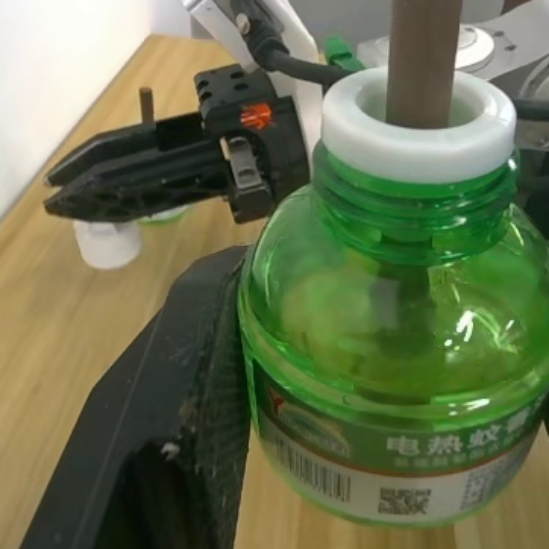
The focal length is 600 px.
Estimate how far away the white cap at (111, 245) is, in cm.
26.1
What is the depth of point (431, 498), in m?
0.075
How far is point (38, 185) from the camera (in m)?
0.358
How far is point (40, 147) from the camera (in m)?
0.367
